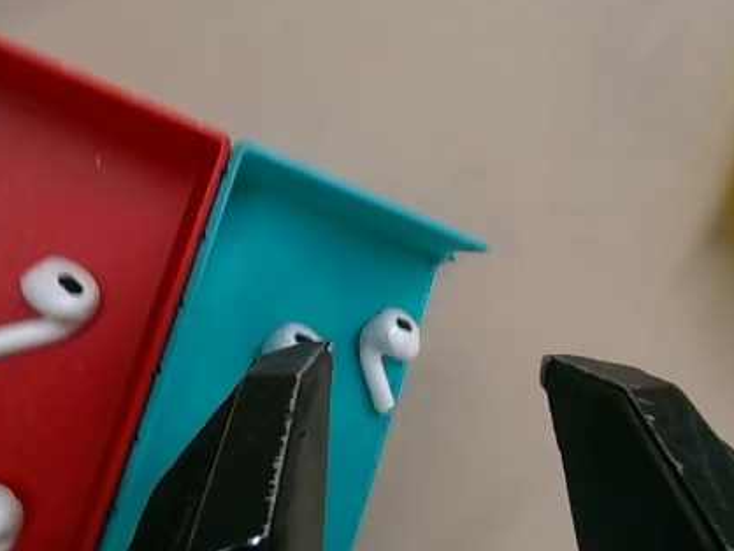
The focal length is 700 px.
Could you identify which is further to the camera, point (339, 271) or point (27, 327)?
point (339, 271)

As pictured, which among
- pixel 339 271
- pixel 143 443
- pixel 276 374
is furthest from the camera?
pixel 339 271

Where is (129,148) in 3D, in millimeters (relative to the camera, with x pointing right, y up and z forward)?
(-58, 31, 174)

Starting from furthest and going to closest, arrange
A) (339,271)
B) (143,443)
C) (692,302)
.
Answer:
(692,302)
(339,271)
(143,443)

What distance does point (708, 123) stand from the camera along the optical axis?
26.9cm

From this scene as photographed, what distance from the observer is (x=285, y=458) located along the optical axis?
6.8 cm

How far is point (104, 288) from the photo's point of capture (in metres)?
0.176

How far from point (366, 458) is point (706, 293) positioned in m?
0.155

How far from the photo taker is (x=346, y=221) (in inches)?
7.66

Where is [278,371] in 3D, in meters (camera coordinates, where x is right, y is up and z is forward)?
(-0.011, -0.011, 0.083)

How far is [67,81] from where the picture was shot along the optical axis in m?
0.150

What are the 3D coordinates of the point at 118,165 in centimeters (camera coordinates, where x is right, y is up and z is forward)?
(-6.2, 2.7, 17.7)

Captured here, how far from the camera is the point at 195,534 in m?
0.061

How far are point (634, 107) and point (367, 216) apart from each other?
0.128 meters

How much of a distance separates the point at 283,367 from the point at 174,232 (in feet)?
0.352

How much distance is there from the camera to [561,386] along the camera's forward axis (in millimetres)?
99

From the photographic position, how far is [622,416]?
7.6 centimetres

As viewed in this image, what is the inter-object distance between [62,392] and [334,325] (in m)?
0.072

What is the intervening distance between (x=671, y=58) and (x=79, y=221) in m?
0.217

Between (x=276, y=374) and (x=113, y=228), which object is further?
(x=113, y=228)

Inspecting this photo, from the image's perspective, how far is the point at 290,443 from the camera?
0.070m

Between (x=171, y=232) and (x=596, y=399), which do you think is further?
(x=171, y=232)
